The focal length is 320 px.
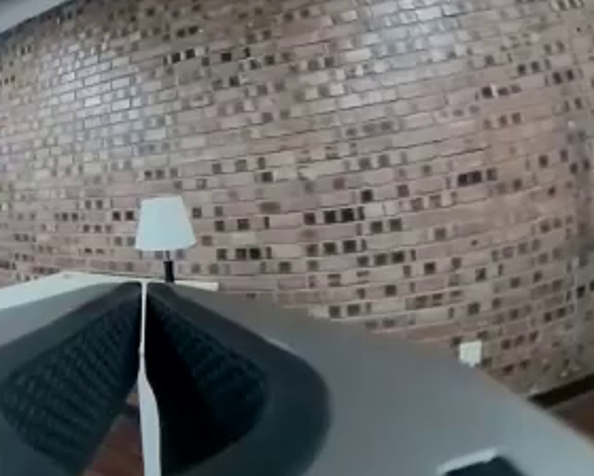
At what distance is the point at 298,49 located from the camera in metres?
1.17

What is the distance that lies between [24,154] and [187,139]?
99.0 centimetres

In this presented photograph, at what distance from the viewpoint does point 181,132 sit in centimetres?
123.3

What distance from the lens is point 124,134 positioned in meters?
1.23

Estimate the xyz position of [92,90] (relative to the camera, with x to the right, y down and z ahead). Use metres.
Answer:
(-0.946, -0.672, 1.196)

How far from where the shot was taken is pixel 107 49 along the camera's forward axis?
116.0 cm

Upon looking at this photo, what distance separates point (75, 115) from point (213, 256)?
0.96 meters

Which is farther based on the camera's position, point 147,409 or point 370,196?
point 370,196

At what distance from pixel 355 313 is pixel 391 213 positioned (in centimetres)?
37.9

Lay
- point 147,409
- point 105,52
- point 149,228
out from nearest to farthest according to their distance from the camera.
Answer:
1. point 147,409
2. point 149,228
3. point 105,52

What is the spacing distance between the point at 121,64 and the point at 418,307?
1610mm

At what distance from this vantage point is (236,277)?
132.2cm

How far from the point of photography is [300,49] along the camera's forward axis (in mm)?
1173

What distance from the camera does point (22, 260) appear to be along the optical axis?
135.3 cm

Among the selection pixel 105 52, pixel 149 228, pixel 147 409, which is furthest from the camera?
pixel 105 52

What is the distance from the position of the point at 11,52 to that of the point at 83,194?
1.12 m

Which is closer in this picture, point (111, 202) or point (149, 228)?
point (149, 228)

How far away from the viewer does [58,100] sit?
1204 mm

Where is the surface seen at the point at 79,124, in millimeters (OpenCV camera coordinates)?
(-1019, -500, 1227)

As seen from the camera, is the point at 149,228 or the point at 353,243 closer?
the point at 149,228

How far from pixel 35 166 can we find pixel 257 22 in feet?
4.48

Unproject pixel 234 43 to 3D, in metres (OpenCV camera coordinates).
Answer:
(-0.207, -0.788, 1.166)

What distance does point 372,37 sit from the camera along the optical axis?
1163 mm
